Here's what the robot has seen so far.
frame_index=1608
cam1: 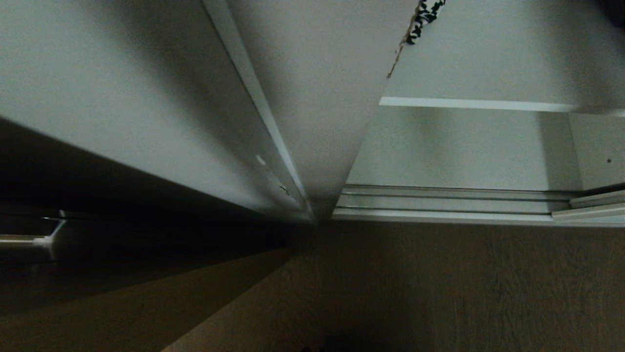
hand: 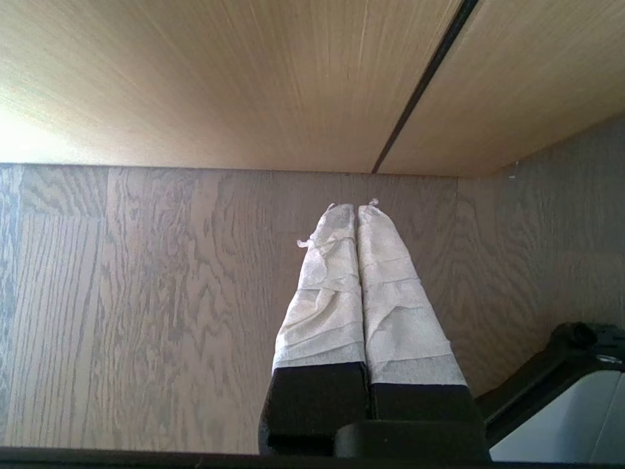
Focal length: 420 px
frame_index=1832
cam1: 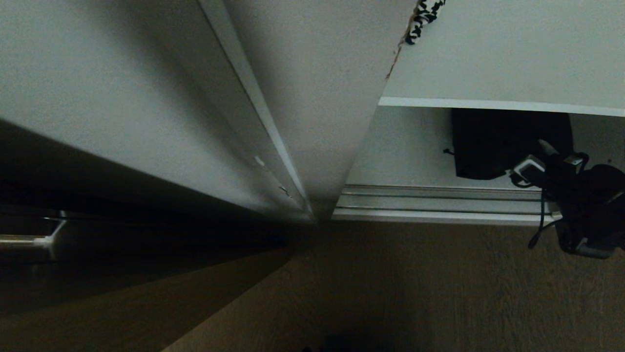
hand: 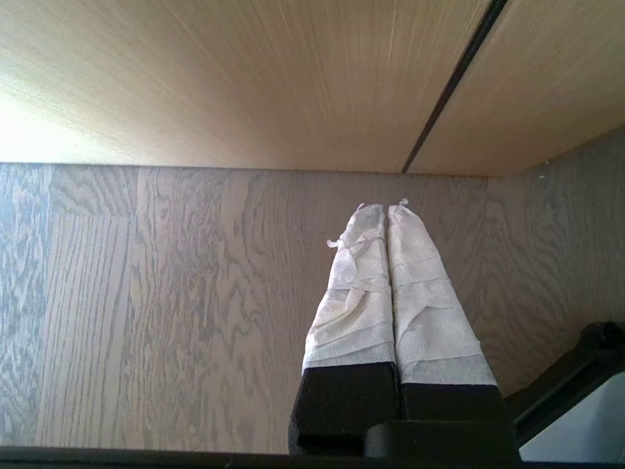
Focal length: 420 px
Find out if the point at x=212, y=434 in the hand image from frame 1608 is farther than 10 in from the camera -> Yes.
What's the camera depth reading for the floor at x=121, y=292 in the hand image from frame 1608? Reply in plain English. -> 24.5 in from the camera.
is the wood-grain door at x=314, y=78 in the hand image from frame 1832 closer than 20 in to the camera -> Yes.
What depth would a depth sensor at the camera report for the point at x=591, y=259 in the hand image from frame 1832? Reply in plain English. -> Approximately 22.8 in.
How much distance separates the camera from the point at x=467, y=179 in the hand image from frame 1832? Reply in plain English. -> Approximately 23.7 in.
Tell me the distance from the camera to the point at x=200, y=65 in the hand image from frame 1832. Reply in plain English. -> 10.5 in.
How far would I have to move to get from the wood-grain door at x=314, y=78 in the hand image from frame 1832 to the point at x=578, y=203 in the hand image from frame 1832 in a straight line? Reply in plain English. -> Close to 19.4 in.
